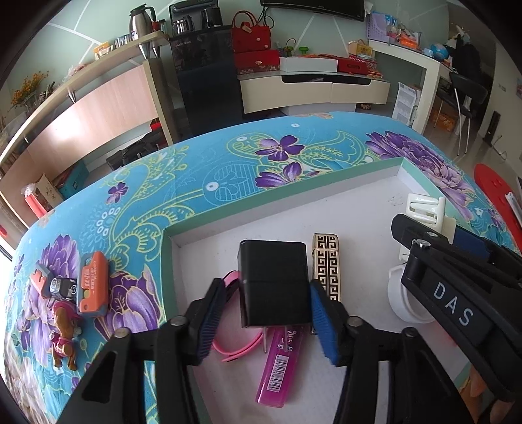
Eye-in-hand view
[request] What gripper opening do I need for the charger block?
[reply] Probably around 3.9 cm.
